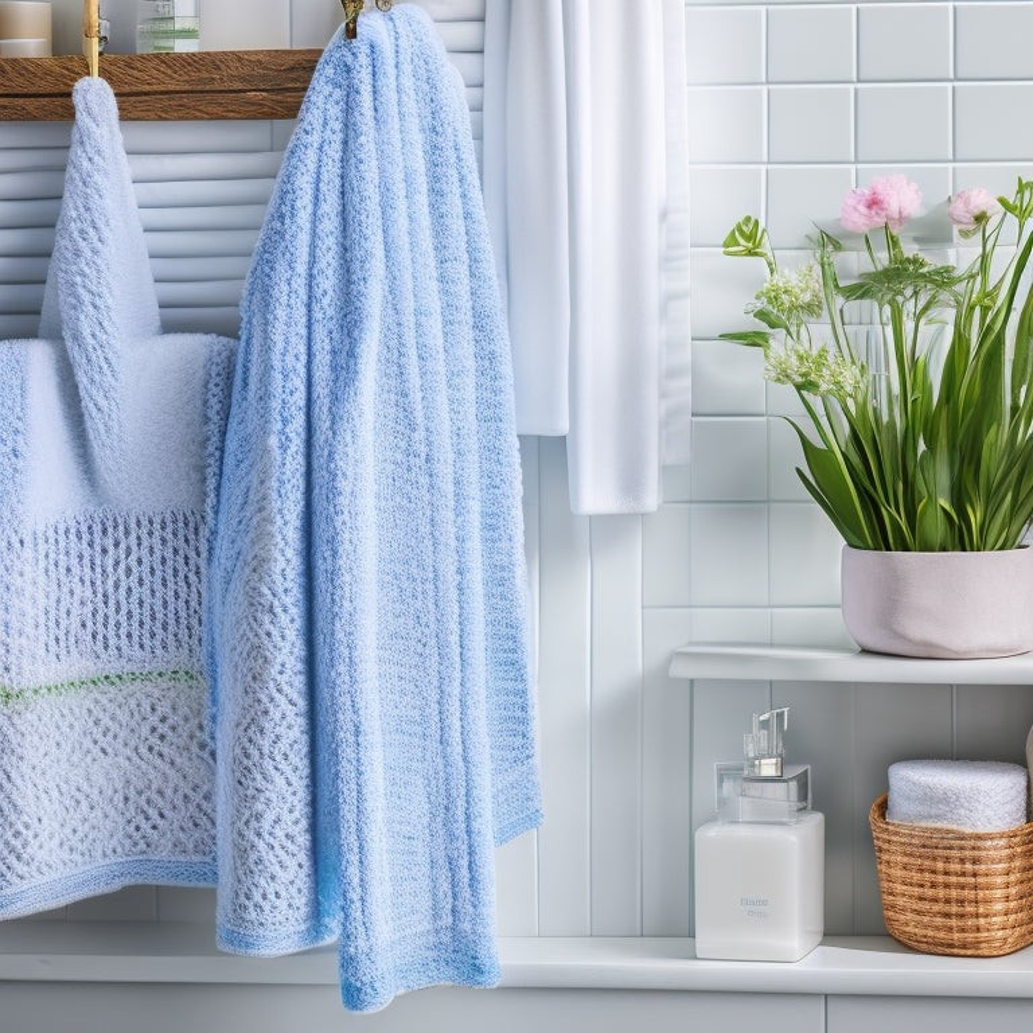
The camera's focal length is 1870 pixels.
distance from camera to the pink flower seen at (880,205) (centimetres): 131.5
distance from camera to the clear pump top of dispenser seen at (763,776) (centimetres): 136.6
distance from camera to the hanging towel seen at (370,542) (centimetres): 125.4
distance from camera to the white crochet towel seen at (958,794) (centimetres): 133.6
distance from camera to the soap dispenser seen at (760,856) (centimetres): 134.9
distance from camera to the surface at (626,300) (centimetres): 138.9
